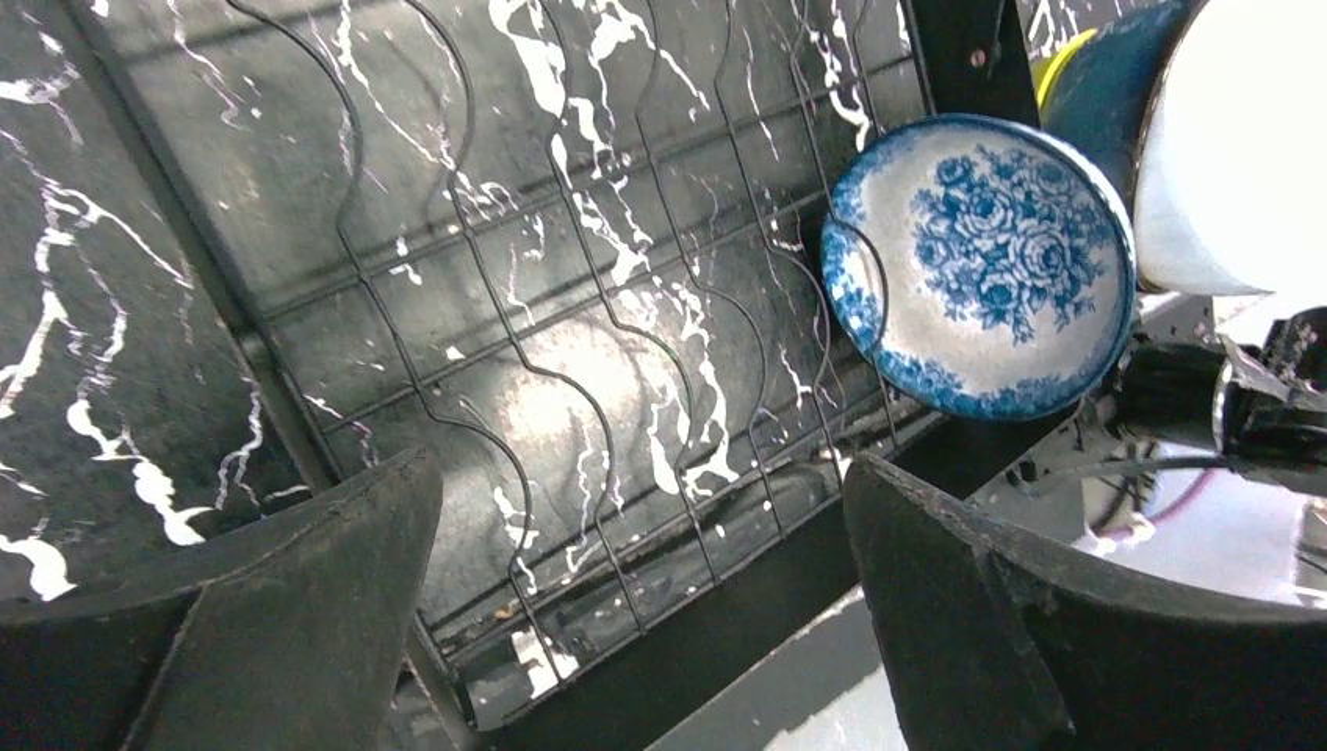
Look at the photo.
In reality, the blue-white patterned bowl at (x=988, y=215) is eleven centimetres wide.
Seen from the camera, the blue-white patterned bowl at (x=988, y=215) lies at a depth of twenty-six centimetres.
